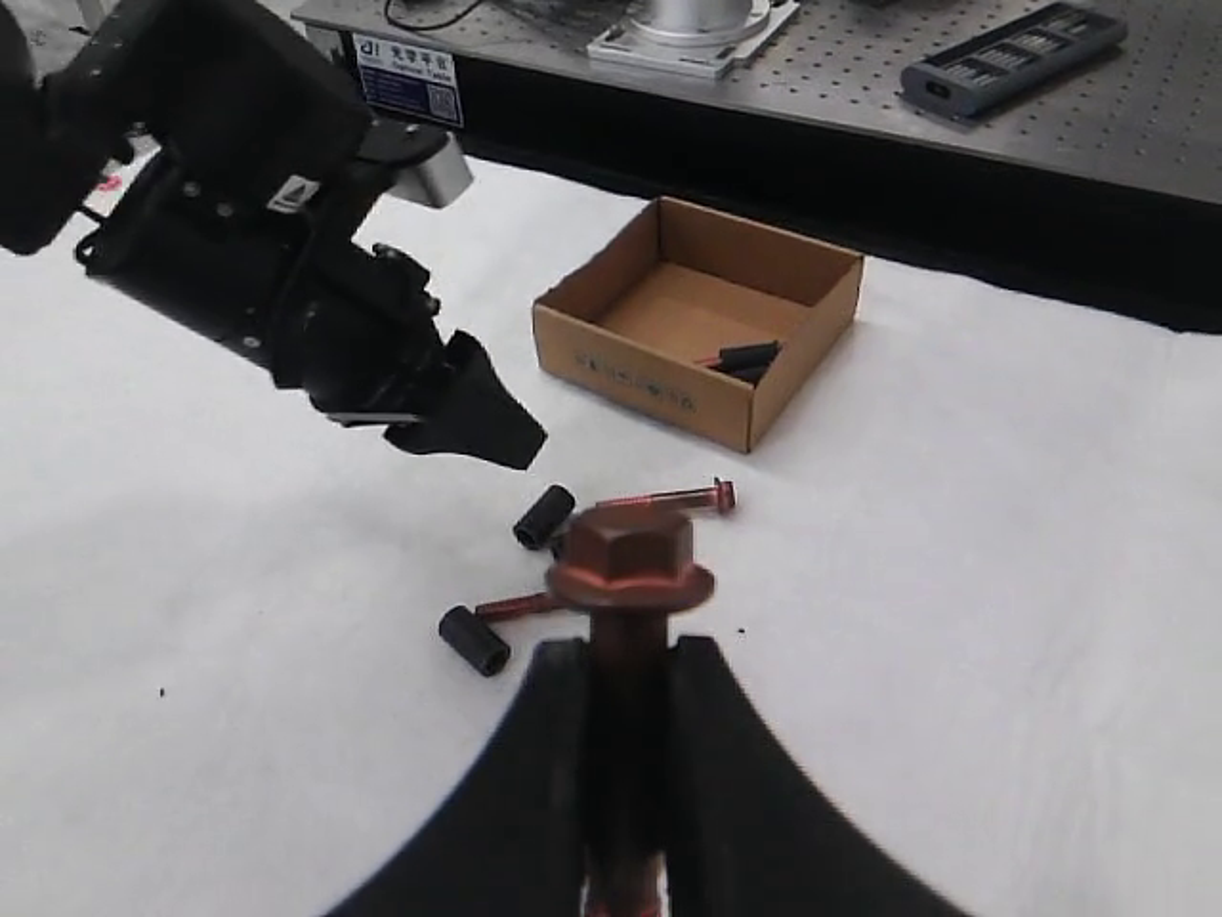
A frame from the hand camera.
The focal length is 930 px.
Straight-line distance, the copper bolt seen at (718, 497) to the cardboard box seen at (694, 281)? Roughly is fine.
8 inches
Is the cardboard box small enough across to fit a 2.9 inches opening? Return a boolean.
false
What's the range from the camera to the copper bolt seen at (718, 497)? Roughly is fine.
19 inches
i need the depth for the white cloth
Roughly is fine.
18 inches
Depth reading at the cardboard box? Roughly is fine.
26 inches
